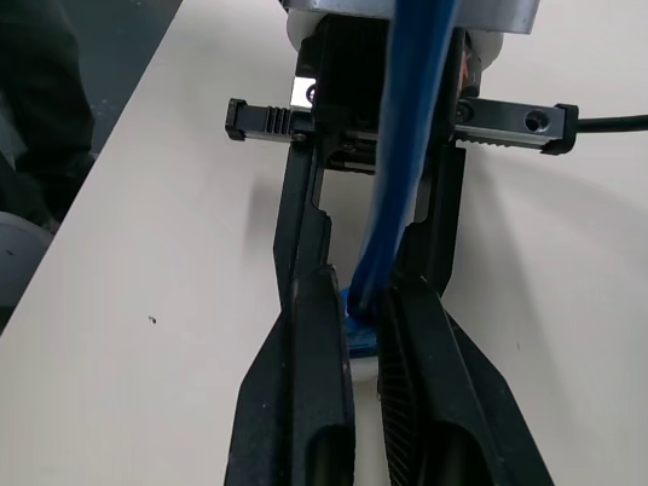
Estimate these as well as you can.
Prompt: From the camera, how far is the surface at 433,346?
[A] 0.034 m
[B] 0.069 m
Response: B

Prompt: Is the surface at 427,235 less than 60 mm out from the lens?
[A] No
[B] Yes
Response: A

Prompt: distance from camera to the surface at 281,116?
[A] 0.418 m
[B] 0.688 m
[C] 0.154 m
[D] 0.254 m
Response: C

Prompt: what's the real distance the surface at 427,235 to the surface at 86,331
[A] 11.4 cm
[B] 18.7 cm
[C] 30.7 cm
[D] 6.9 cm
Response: A

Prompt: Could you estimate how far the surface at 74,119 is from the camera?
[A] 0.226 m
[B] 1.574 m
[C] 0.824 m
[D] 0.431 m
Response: C

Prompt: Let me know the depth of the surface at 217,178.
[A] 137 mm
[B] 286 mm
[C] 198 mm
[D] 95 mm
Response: C

